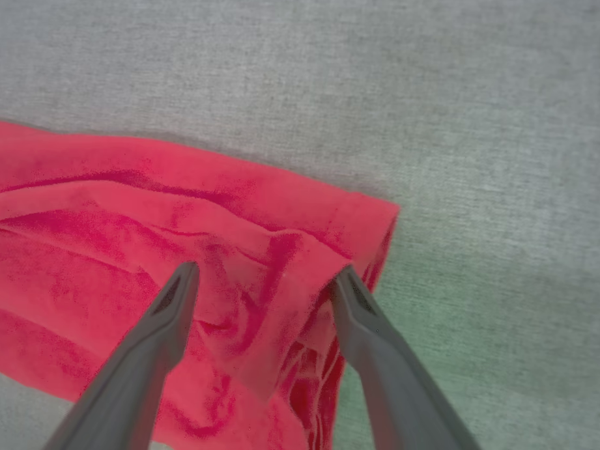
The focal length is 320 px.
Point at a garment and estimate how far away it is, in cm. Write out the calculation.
Position in the image: (32, 227)
Opposite edges: (59, 396), (123, 137)
Apparent span = sqrt((123 - 59)^2 + (396 - 137)^2) = 267 px
Actual span ≈ 13.0 cm
Distance from the camera = focal length * actual span / apparent span = 320 * 13.0 / 267 = 15.6 cm
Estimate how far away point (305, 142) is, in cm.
13.2
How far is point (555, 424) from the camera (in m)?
0.11
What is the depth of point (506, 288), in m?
0.11
